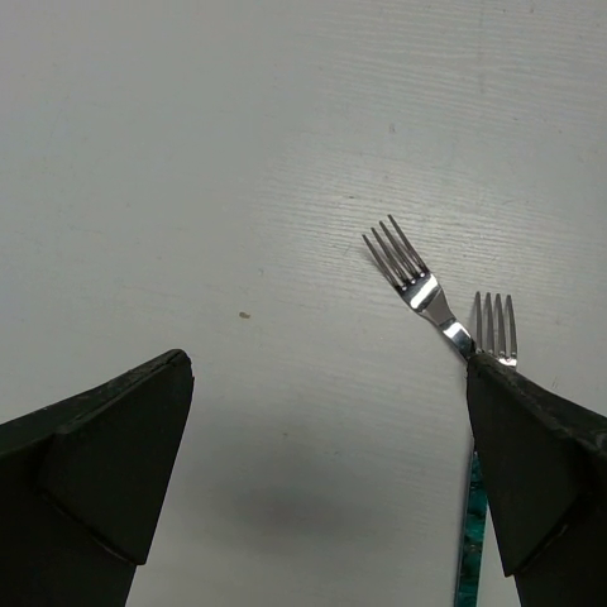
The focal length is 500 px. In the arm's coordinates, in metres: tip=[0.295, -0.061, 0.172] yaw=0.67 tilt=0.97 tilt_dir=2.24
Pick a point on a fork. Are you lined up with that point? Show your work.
Fork: at (406, 271)
Where the gripper would land if lowered vertically: (337, 358)
Gap right in the picture ≈ 0.043 m
Gap up in the picture ≈ 0.055 m
Picture right, in the arm's axes = (cos(yaw), sin(yaw)) = (cos(0.67), sin(0.67)) = (0.784, 0.621)
Picture up, in the arm's axes = (-sin(yaw), cos(yaw)) = (-0.621, 0.784)
Move = gap right × picture right + gap up × picture up = 0.043 × (0.784, 0.621) + 0.055 × (-0.621, 0.784) = (0.000, 0.070) m
New position = tip + move = (0.295, -0.061) + (0.000, 0.070) = (0.295, 0.009) m
Distance to move = √(0.000² + 0.070²) = 0.070 m
Lined up (within 0.02 m)? 0.070 ≥ 0.02, so no
